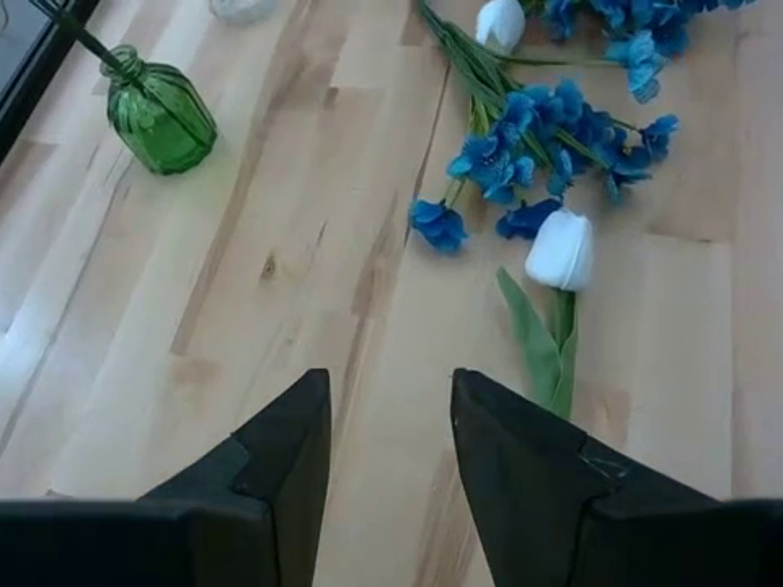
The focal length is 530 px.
Input: Along the viewing direction, how far away is the white bud at pixel (558, 266)?
Output: ~271 mm
Input: Give me the width of the white bud at pixel (558, 266), please.
Output: ~30 mm
Input: How far is the white bud at pixel (558, 266) to the green vase at pixel (160, 116)?
Output: ~273 mm
